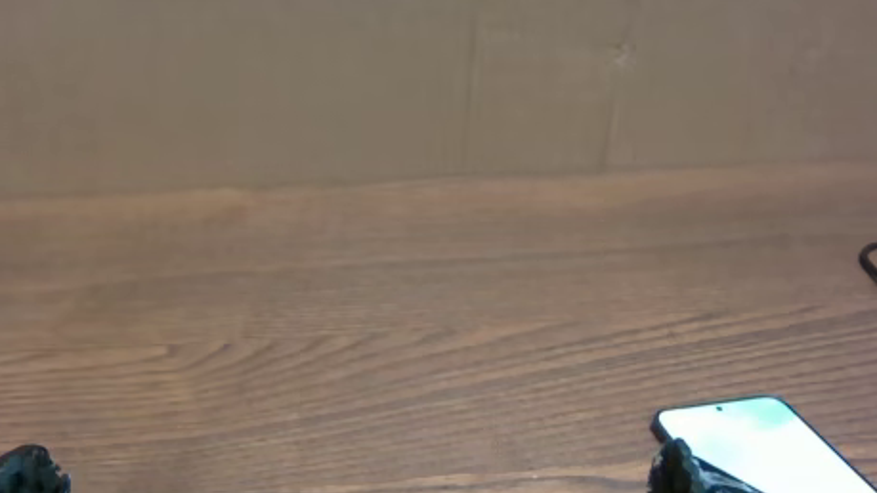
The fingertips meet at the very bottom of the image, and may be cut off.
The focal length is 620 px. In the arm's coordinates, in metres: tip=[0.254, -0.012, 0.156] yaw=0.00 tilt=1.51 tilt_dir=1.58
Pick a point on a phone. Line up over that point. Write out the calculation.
Phone: pixel (749, 434)
Spot straight below the gripper: below the image
Offset right in the image ≈ 0.198 m
Offset up in the image ≈ 0.166 m
Image right, in the arm's axes = (cos(yaw), sin(yaw)) = (cos(0.00), sin(0.00)) = (1.000, 0.000)
Image up, in the arm's axes = (-sin(yaw), cos(yaw)) = (0.000, 1.000)
Move = offset right × image right + offset up × image up = 0.198 × (1.000, 0.000) + 0.166 × (0.000, 1.000) = (0.198, 0.166) m
Goal = tip + move = (0.254, -0.012) + (0.198, 0.166) = (0.452, 0.154) m
Distance to move = √(0.198² + 0.166²) = 0.258 m
Lined up to begin with (within 0.02 m)? 0.258 ≥ 0.02, so no
